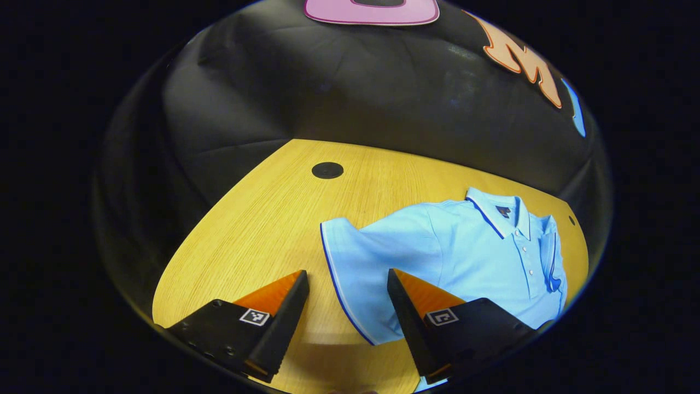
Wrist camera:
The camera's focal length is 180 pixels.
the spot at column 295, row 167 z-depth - 265 mm
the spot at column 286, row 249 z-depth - 156 mm
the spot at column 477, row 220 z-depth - 205 mm
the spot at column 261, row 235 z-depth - 162 mm
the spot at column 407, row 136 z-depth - 306 mm
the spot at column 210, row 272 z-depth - 117 mm
